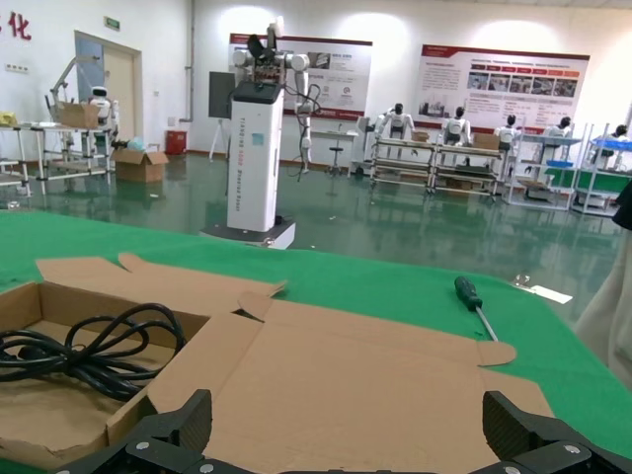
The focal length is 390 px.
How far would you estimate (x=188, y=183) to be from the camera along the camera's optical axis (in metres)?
5.295

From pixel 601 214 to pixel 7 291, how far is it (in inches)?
270.55

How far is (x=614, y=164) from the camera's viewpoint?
5.194 meters

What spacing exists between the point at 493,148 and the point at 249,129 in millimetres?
4776

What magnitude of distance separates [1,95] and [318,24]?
4.499 metres

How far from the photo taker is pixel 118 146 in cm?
522.5

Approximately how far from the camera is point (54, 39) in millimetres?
4833

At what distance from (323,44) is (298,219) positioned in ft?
12.375

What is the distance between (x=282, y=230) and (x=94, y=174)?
3.670 m

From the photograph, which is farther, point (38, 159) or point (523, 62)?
point (523, 62)

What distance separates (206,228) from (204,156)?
15.959 ft

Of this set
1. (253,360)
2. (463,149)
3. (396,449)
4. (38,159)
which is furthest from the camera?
(463,149)

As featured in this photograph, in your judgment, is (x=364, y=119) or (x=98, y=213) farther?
(x=364, y=119)

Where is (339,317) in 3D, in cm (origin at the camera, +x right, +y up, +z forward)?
(2.5, -9.1, 45.4)

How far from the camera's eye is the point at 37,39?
4657mm

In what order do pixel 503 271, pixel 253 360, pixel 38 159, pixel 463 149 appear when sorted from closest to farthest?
1. pixel 253 360
2. pixel 503 271
3. pixel 38 159
4. pixel 463 149

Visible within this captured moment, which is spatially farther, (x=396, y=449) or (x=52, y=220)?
(x=52, y=220)

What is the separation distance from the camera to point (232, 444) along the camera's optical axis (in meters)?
0.273

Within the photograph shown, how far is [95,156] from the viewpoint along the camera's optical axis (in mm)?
5042

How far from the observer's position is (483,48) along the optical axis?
6.018 m

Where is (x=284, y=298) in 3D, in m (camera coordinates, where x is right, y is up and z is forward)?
(-0.052, -0.094, 0.612)

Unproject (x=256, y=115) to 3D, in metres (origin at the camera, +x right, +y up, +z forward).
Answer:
(-0.389, 0.782, 2.429)

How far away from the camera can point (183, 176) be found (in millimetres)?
5687
